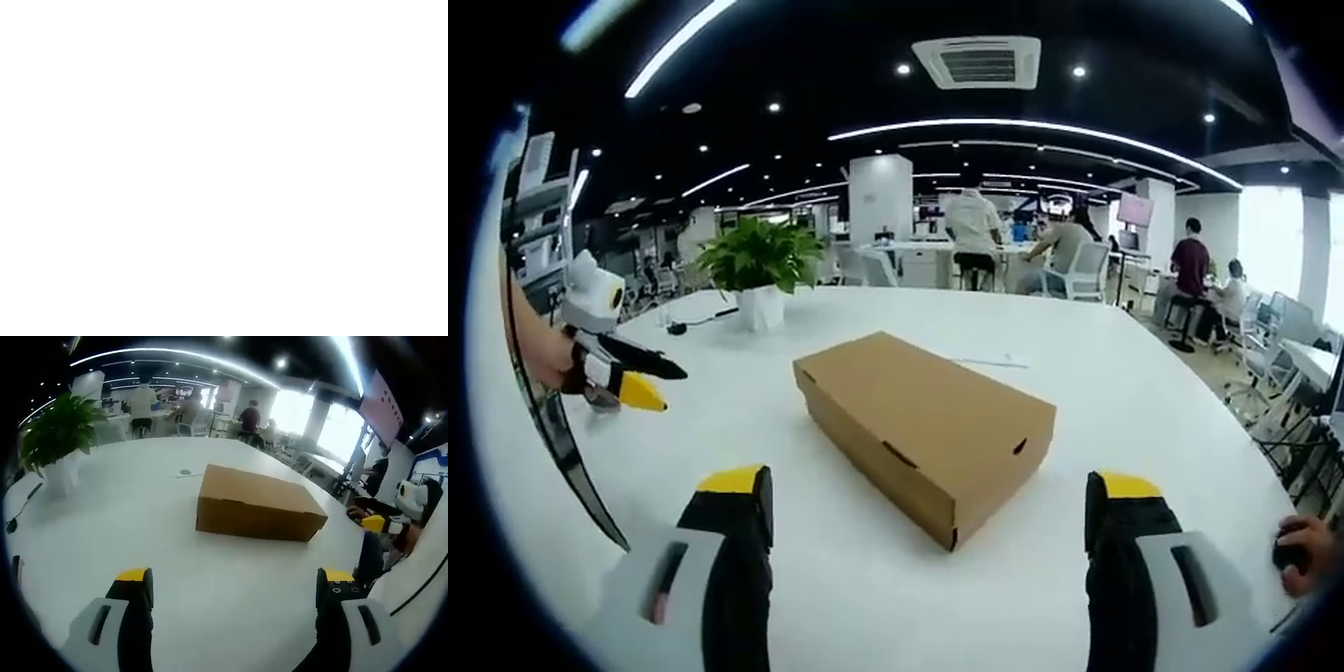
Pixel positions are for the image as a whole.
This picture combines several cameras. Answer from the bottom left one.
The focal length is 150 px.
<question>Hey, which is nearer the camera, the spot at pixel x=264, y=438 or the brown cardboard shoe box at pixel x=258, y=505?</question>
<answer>the brown cardboard shoe box at pixel x=258, y=505</answer>
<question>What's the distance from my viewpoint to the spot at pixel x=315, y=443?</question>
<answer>350.0cm</answer>
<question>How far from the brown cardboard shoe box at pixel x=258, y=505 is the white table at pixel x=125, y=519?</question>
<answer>29.1cm</answer>
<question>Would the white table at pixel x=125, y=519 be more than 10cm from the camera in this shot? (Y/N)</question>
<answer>Y</answer>
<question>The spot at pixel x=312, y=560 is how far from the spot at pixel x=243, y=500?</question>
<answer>22.8cm</answer>
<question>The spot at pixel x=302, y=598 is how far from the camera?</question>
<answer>22.1cm</answer>
